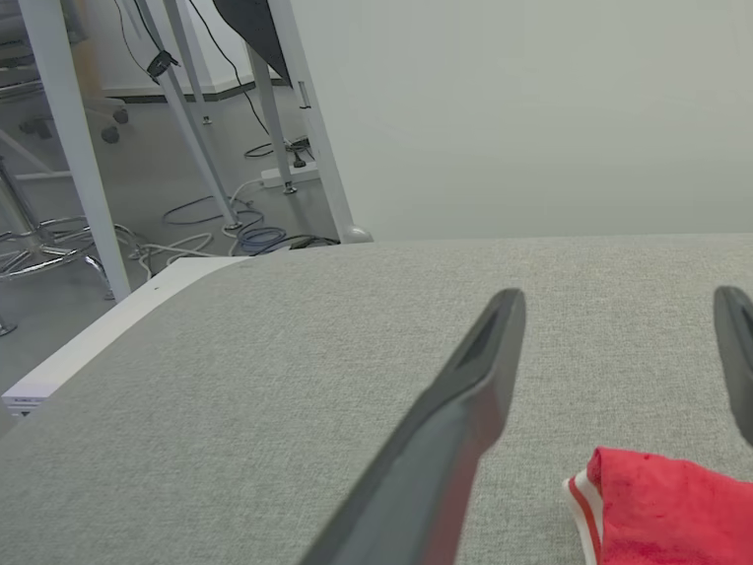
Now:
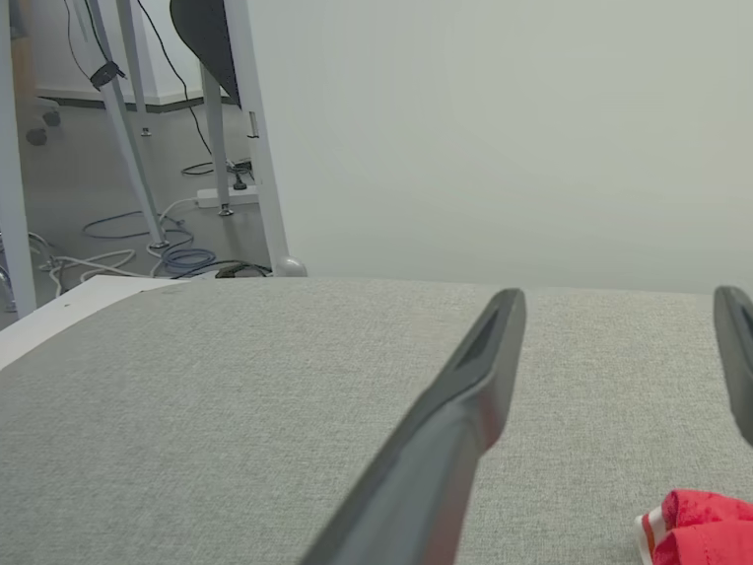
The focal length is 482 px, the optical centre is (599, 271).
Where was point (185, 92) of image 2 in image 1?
[237, 77]
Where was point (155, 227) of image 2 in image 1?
[227, 209]
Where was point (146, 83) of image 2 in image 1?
[200, 72]
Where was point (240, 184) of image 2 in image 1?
[300, 162]
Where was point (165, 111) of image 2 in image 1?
[221, 99]
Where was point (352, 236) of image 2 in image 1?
[411, 200]
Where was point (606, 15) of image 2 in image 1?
out of view
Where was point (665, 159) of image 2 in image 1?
[728, 88]
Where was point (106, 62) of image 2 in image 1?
[160, 52]
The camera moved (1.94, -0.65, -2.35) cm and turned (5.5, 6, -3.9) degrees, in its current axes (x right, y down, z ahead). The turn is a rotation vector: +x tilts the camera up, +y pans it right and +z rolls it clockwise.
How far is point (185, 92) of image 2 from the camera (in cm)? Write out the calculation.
In image 1: (237, 77)
Lens distortion: too large to triangulate
Depth ≈ 224.8 cm
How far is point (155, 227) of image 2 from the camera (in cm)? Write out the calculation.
In image 1: (227, 209)
Lens distortion: too large to triangulate
Depth ≈ 117.7 cm
